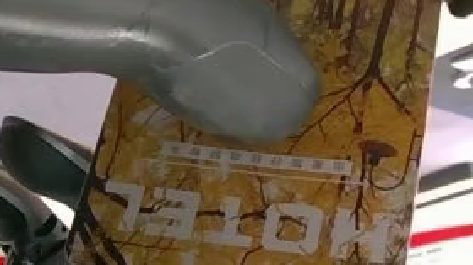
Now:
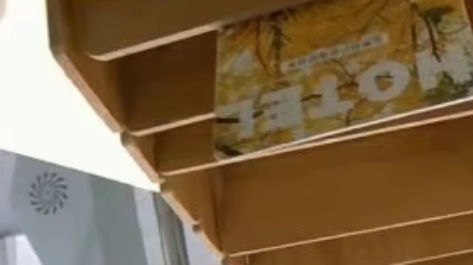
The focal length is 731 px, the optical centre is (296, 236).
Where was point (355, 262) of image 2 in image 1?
out of view
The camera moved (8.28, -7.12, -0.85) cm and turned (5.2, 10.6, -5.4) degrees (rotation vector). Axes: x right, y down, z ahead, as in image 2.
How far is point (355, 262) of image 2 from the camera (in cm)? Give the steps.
In image 1: out of view, so can't triangulate
Depth ≈ 27.1 cm
